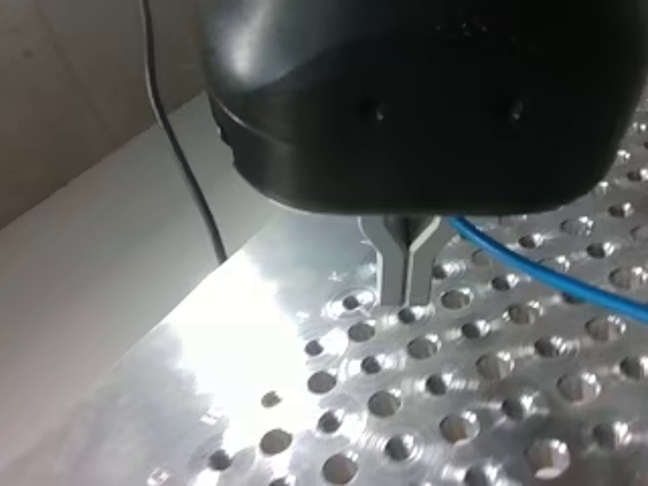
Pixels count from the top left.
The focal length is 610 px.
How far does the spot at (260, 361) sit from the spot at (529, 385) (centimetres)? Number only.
7.5
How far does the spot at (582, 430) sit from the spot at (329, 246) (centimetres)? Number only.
11.0
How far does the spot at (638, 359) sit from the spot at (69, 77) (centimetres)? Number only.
251.6
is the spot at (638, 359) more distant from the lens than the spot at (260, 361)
no
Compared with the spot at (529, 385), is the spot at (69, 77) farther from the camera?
yes
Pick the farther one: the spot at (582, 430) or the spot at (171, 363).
spot at (171, 363)
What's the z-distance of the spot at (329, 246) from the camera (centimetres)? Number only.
21.4
